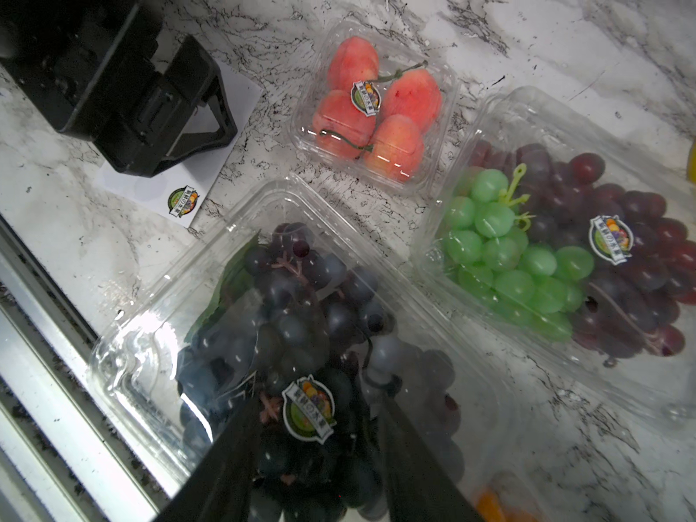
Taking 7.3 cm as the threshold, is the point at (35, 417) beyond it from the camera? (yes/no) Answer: yes
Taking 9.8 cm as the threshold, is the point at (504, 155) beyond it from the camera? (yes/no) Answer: yes
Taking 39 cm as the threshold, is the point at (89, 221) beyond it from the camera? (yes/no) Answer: no
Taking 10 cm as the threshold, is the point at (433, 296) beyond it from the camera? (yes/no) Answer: yes
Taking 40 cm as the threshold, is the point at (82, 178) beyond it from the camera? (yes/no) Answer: no
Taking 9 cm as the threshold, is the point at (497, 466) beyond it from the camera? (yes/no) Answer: yes
